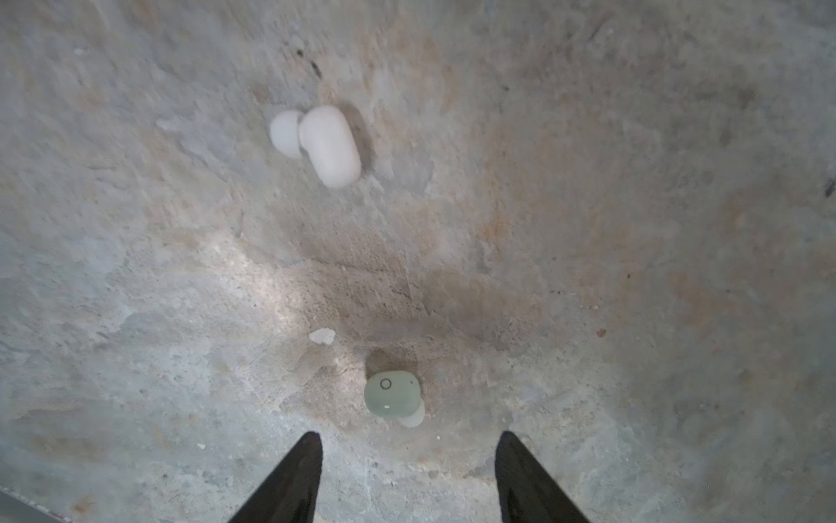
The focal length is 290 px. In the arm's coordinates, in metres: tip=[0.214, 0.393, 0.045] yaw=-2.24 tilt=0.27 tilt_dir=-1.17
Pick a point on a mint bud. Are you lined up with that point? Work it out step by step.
Mint bud: at (392, 395)
Going straight down, the gripper lands at: (399, 398)
Offset right in the picture: about -0.003 m
Offset up in the picture: about 0.002 m
Picture right, in the arm's axes = (cos(yaw), sin(yaw)) = (cos(-2.24), sin(-2.24)) = (-0.620, -0.784)
Picture up, in the arm's axes = (-sin(yaw), cos(yaw)) = (0.784, -0.620)
Move = offset right * picture right + offset up * picture up = -0.003 * (-0.620, -0.784) + 0.002 * (0.784, -0.620) = (0.003, 0.001) m
New position = tip + move = (0.214, 0.393) + (0.003, 0.001) = (0.217, 0.394) m
Distance to move = sqrt(0.003^2 + 0.001^2) = 0.003 m
Lined up (within 0.02 m)? 0.003 < 0.02, so yes
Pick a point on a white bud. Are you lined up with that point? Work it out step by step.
White bud: at (327, 144)
Going straight down, the gripper lands at: (399, 398)
Offset right in the picture: about -0.022 m
Offset up in the picture: about 0.087 m
Picture right, in the arm's axes = (cos(yaw), sin(yaw)) = (cos(-2.24), sin(-2.24)) = (-0.620, -0.784)
Picture up, in the arm's axes = (-sin(yaw), cos(yaw)) = (0.784, -0.620)
Move = offset right * picture right + offset up * picture up = -0.022 * (-0.620, -0.784) + 0.087 * (0.784, -0.620) = (0.082, -0.037) m
New position = tip + move = (0.214, 0.393) + (0.082, -0.037) = (0.296, 0.356) m
Distance to move = sqrt(0.082^2 + (-0.037)^2) = 0.090 m
Lined up (within 0.02 m)? 0.090 >= 0.02, so no
